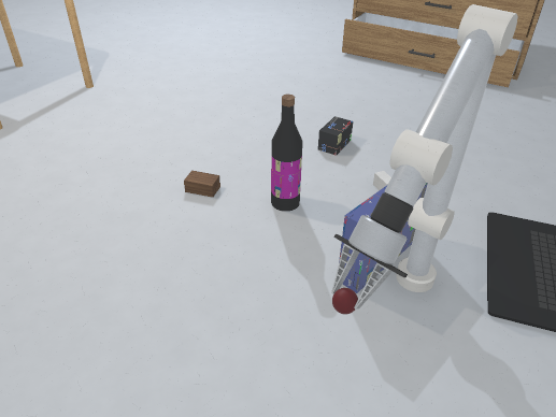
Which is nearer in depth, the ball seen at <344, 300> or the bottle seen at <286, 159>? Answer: ball
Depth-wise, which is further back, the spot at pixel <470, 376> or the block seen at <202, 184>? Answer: block seen at <202, 184>
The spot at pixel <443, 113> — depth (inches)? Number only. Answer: 26.8
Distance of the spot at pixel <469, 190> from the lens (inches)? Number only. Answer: 52.0
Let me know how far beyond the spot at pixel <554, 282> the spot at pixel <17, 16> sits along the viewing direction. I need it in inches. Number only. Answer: 56.8
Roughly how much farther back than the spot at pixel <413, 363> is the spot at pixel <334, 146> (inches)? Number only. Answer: 22.3
